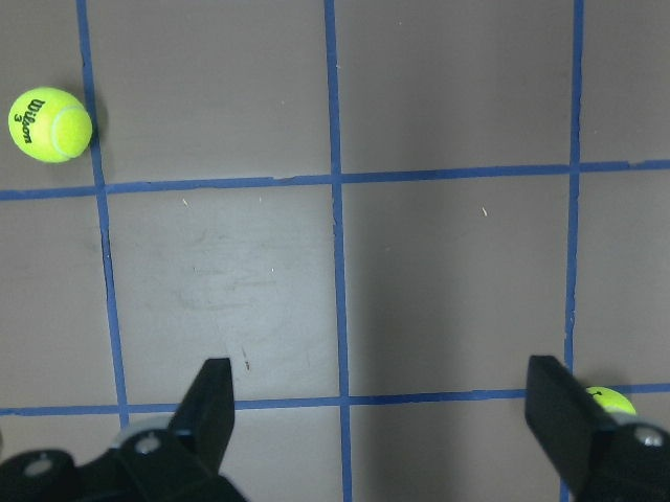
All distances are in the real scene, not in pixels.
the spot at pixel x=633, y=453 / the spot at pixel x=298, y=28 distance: 46.4 centimetres
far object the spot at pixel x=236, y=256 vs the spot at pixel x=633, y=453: the spot at pixel x=236, y=256
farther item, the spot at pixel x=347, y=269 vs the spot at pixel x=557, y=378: the spot at pixel x=347, y=269
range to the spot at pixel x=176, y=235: 49.9 centimetres
